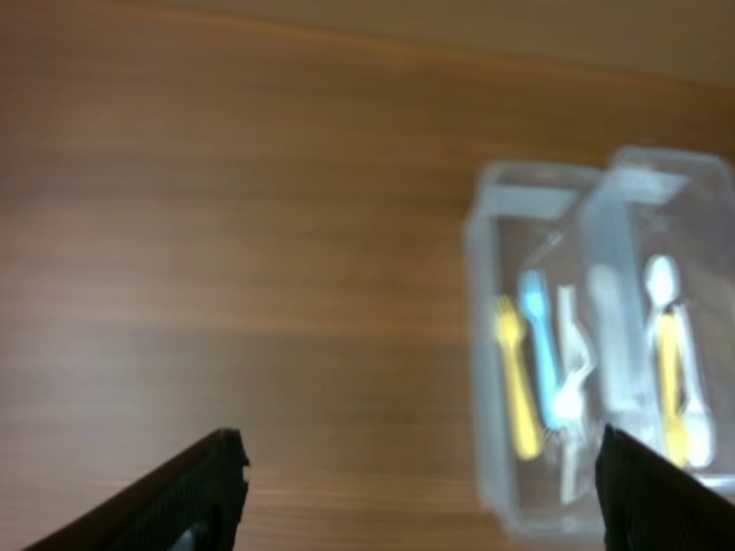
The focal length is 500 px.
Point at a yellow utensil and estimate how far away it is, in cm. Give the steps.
Location: (510, 329)
Endpoints: (507, 298), (531, 458)
Size in the image = √((531 - 507)² + (458 - 298)²) = 162 px
Actual size ≈ 15.8 cm
Depth = focal length · actual size / size in the image = 500 · 15.8 / 162 = 48.8 cm
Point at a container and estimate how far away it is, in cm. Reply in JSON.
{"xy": [585, 227], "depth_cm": 56.7}
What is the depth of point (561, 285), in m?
0.534
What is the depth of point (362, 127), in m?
0.569
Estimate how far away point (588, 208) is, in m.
0.541
